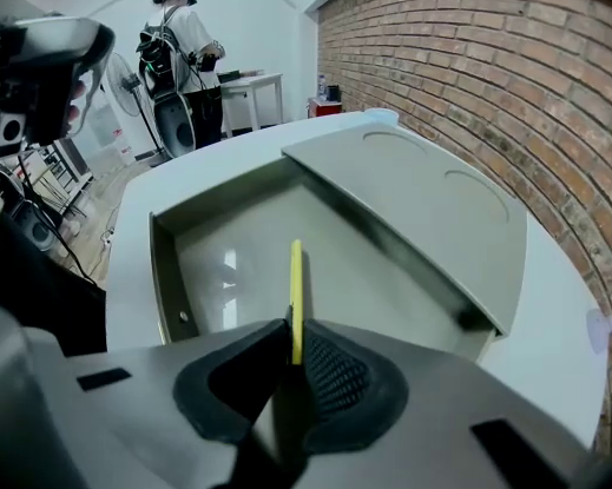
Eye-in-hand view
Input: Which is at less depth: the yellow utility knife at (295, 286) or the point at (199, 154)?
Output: the yellow utility knife at (295, 286)
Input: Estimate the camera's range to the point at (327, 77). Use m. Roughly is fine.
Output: roughly 1.25 metres
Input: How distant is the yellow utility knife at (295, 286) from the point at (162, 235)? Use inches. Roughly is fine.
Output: roughly 5 inches
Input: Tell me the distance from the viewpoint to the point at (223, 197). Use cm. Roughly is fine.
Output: roughly 16 centimetres
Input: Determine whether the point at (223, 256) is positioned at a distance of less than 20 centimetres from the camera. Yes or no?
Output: yes
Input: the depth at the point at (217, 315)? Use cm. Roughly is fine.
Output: roughly 12 centimetres
